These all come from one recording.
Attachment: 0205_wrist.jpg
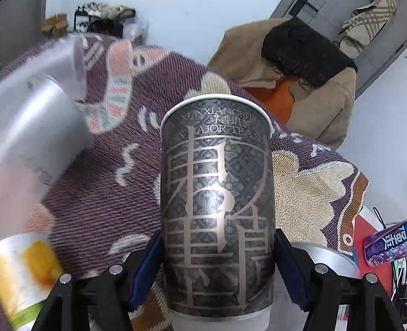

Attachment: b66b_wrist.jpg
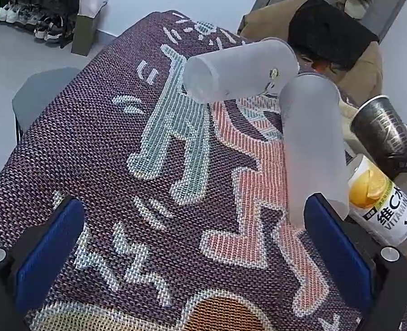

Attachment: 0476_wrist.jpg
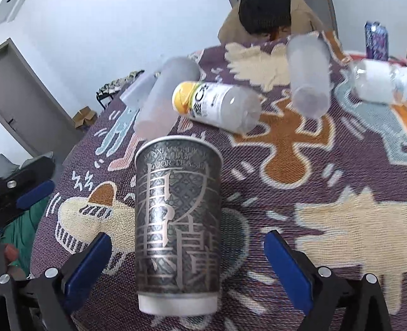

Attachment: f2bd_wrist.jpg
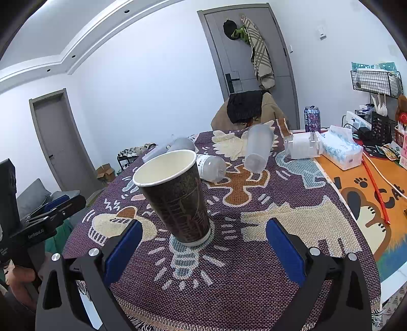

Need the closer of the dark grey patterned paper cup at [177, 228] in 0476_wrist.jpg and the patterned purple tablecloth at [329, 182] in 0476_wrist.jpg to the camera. The dark grey patterned paper cup.
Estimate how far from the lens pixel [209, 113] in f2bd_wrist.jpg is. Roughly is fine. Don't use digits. One thousand seven hundred eighty-nine millimetres.
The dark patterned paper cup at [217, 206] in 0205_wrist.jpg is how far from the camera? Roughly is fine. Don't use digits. Eighty-seven millimetres.
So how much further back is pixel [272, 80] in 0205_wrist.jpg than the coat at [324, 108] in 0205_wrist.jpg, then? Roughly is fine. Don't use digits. One hundred fifty millimetres.
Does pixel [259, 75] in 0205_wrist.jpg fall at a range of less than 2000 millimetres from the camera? Yep.
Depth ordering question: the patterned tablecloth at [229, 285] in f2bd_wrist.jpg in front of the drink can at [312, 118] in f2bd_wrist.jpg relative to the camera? Yep.
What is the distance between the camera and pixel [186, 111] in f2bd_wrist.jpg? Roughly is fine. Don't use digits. One thousand eight hundred twenty-four millimetres.
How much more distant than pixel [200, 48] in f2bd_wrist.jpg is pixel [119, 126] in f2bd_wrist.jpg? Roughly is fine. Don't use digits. Six hundred eighty-six millimetres.
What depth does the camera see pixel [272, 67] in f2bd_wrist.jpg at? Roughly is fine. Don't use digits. One thousand two hundred eighty-six millimetres.
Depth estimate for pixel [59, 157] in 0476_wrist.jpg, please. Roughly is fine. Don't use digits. Two thousand one hundred forty-five millimetres.
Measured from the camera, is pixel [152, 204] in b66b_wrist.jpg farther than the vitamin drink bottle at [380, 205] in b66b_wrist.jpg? Nope.
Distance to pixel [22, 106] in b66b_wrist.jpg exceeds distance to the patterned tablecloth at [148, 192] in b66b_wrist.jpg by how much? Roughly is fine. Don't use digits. Three hundred ninety-six millimetres.
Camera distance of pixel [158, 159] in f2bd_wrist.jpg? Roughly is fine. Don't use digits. Two hundred twenty-nine millimetres.
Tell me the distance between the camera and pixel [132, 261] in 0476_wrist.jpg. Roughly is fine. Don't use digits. One hundred ninety millimetres.
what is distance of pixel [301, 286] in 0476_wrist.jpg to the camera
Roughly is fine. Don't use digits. Sixty-five millimetres.
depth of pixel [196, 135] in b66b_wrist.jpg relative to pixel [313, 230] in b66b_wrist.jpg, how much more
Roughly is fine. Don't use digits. One hundred seventy millimetres.
